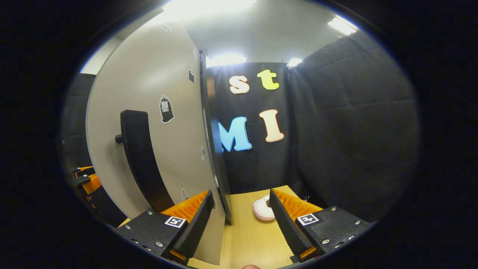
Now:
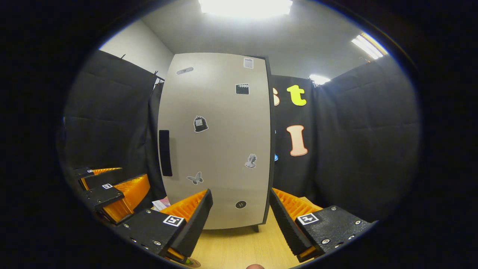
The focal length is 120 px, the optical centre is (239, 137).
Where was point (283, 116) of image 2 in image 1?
[255, 102]
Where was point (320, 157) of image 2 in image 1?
[300, 142]
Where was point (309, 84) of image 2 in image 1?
[282, 68]
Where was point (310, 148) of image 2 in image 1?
[286, 133]
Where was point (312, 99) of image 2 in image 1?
[286, 82]
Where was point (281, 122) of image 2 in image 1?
[252, 108]
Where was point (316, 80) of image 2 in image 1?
[289, 63]
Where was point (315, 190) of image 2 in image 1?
[300, 179]
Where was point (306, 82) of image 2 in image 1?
[278, 66]
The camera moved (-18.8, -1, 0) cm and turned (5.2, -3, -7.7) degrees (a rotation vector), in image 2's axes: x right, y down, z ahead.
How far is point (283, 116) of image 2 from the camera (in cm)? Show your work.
Match in image 1: (255, 102)
Lens distortion: too large to triangulate
Depth by eye ≈ 106.6 cm
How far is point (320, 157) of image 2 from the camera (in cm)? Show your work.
Match in image 1: (300, 142)
Lens distortion: too large to triangulate
Depth by eye ≈ 91.3 cm
